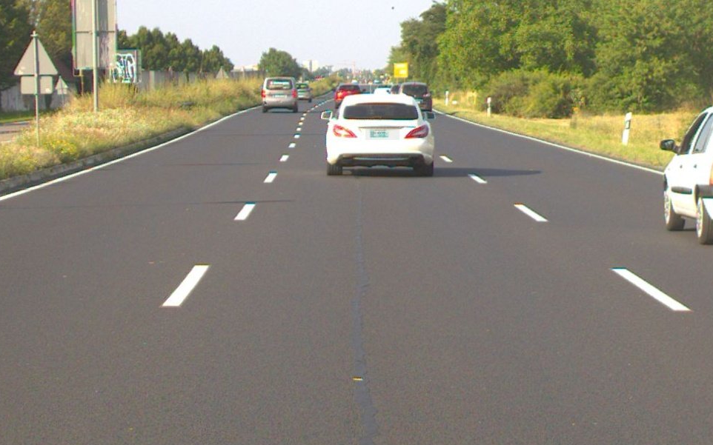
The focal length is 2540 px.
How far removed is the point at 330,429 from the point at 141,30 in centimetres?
6747

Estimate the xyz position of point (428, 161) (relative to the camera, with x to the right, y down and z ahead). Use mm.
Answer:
(1214, -1020, 42768)

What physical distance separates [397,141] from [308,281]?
74.4 feet

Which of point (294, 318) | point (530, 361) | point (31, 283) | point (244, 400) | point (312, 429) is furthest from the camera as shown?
point (31, 283)

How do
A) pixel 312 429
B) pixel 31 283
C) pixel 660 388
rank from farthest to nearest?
pixel 31 283, pixel 660 388, pixel 312 429

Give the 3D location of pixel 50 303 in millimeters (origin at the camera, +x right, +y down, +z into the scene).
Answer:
(-2167, 568, 18070)

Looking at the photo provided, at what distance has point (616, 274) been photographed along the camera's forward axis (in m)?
21.0

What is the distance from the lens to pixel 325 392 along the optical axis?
1292 cm

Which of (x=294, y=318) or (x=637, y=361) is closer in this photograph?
(x=637, y=361)

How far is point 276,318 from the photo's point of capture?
17.0m

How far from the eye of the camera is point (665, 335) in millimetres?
15912

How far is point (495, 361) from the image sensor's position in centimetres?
1434

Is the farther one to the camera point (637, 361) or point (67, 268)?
point (67, 268)

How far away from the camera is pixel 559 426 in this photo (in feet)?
38.7

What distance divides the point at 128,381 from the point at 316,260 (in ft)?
30.8

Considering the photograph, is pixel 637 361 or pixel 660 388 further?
pixel 637 361

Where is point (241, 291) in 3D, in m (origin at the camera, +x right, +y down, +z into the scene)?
(-0.86, 0.51, 19.02)

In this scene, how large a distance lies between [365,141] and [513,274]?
71.3 ft

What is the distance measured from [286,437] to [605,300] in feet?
25.4

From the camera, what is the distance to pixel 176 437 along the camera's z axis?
1107cm

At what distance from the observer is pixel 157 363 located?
14.2 meters

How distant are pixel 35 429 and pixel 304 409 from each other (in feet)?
4.74

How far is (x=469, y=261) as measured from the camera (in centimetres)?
2240
